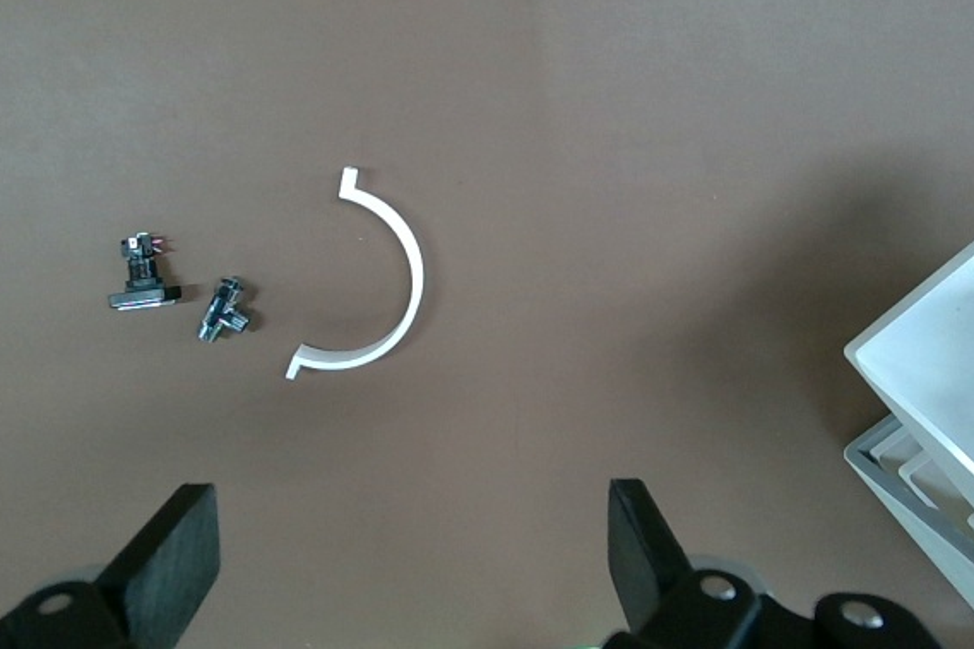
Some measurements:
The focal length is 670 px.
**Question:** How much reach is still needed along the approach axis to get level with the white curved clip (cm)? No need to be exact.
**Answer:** 42

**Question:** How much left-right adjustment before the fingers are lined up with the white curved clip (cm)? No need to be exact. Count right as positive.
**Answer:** -12

